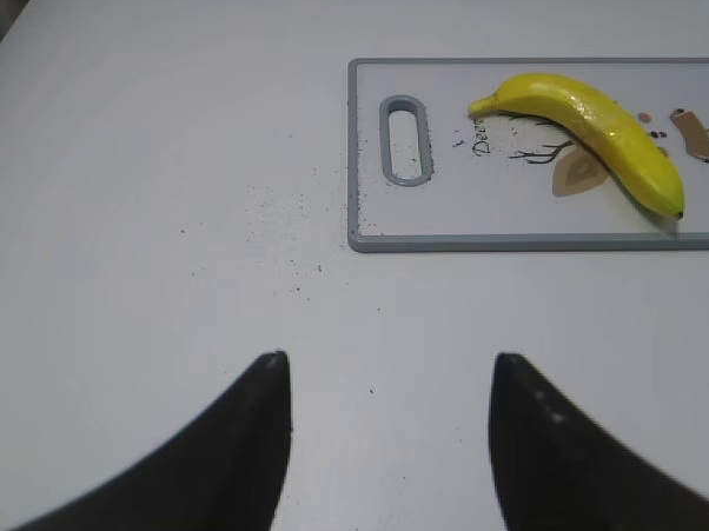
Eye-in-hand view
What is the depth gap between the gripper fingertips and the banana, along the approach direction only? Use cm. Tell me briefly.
38.2 cm in the pointing direction.
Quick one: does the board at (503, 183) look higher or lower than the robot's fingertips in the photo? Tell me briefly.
In the photo, the board at (503, 183) appears higher than the robot's fingertips.
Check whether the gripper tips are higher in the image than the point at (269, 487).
Yes.
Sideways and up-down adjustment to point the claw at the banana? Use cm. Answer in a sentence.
15.1 cm to the right and 1.3 cm up should do it.
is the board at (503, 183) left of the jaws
no
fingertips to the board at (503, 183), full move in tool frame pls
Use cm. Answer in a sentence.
Move the gripper 9.3 cm to the right, 4.3 cm down and 34.5 cm forward.
